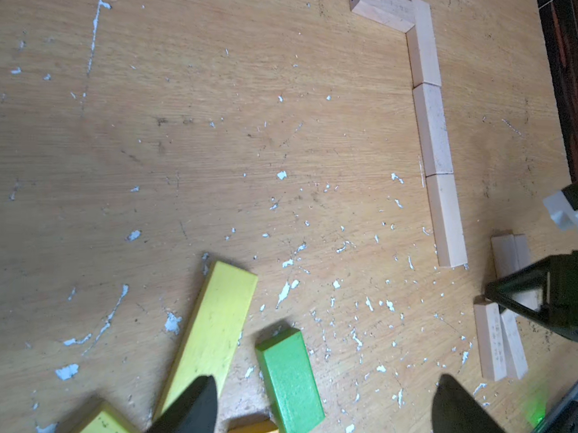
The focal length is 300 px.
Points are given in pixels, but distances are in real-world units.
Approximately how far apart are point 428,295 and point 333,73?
0.22m

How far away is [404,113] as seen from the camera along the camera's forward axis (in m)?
0.30

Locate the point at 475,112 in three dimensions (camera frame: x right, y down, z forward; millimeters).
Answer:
(239, -125, 366)

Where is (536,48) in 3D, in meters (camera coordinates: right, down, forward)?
(0.428, -0.273, 0.484)

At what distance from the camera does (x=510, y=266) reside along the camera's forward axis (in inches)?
13.32

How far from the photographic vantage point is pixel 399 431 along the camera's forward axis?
24.9 centimetres

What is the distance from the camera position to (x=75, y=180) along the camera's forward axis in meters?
0.17

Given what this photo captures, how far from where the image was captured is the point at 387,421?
245 mm

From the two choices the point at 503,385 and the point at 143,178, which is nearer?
the point at 143,178

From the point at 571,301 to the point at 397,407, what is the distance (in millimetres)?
174

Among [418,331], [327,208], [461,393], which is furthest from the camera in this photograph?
[418,331]

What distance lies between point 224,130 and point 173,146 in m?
0.04

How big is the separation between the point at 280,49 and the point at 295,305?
187 mm

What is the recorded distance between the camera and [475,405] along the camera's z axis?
0.08 meters

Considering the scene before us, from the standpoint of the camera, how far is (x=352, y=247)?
251 mm

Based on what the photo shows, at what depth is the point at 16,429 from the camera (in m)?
0.15

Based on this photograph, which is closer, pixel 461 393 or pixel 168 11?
pixel 461 393
